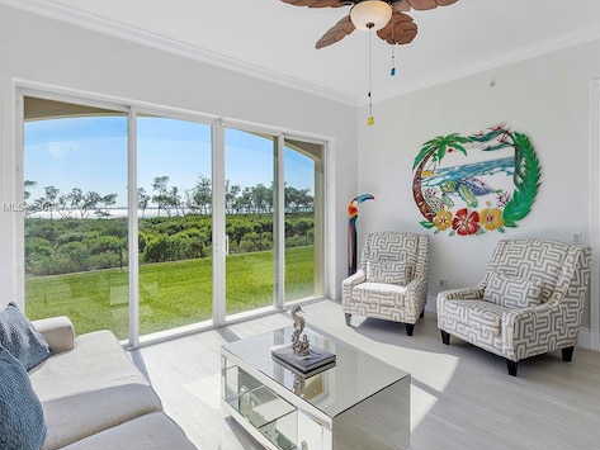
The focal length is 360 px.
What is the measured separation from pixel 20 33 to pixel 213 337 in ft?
9.42

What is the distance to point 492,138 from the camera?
142 inches

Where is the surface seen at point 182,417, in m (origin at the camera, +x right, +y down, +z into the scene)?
(-0.71, 1.16, 2.23)

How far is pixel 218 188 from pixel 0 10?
209cm

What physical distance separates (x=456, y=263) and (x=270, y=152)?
8.01ft

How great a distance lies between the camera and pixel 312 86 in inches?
168

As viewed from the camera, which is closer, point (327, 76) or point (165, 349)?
point (165, 349)

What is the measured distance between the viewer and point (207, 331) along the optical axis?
3624mm

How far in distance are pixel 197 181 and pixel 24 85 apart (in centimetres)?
152

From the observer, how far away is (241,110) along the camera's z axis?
147 inches

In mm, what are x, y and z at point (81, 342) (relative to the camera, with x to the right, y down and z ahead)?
(-1355, 727, 2270)

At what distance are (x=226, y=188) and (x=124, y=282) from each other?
4.32 ft

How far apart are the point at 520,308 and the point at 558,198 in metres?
1.14

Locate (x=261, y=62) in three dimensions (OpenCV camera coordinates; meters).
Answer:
(-0.39, -1.67, 3.59)

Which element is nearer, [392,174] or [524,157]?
[524,157]

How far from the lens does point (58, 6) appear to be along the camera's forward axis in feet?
8.39

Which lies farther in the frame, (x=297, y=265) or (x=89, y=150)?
(x=297, y=265)

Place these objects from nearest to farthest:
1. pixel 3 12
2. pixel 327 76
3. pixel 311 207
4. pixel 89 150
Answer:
pixel 3 12 → pixel 89 150 → pixel 327 76 → pixel 311 207

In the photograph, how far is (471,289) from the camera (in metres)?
3.34

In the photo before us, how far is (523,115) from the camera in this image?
11.2 ft

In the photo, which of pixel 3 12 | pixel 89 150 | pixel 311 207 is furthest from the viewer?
pixel 311 207

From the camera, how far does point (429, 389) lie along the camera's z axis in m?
2.52

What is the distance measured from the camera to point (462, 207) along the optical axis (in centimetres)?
386
